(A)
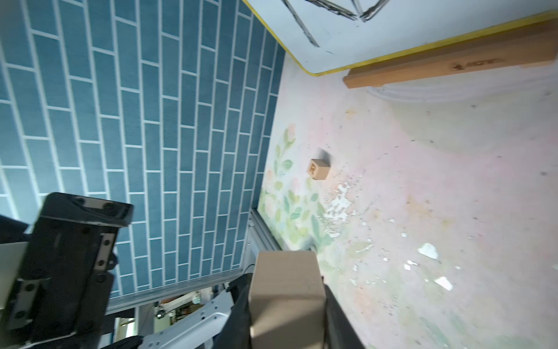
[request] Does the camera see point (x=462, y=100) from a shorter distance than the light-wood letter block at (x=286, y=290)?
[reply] nope
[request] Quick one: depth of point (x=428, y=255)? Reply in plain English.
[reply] Depth: 246 millimetres.
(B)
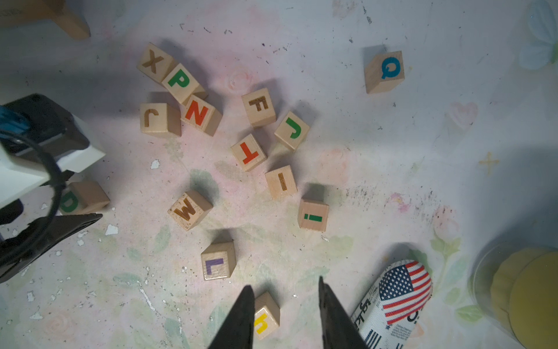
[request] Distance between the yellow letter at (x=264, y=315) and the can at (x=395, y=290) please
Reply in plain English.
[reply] Best guess: 150 millimetres.
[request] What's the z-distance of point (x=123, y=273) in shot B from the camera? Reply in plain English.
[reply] That's 248 millimetres.
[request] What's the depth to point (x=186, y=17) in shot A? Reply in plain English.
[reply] 439 millimetres from the camera.
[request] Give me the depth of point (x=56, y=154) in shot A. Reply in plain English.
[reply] About 431 millimetres.
